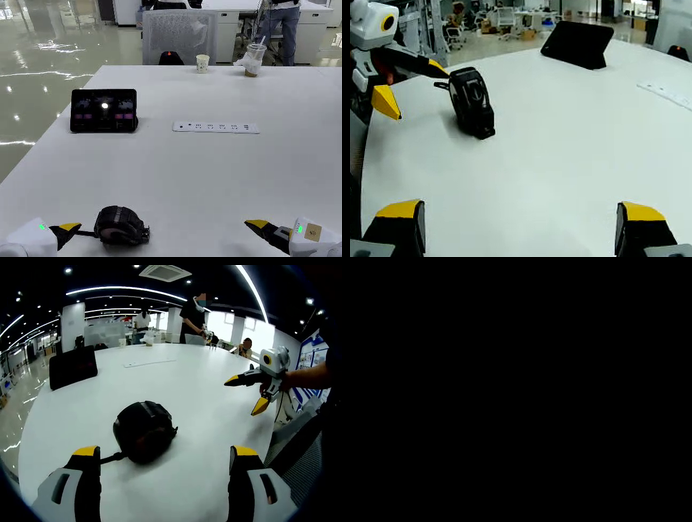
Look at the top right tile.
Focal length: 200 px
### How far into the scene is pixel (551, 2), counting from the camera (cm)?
Roughly 474.9 cm from the viewpoint.

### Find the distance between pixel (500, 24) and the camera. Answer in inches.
The depth is 171.3 in.

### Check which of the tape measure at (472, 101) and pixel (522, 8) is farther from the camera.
Pixel (522, 8) lies farther out.

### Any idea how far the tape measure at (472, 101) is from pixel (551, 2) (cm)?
Roughly 574.1 cm.

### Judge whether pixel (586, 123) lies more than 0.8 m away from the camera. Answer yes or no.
No.

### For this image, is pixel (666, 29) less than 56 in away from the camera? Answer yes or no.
Yes.

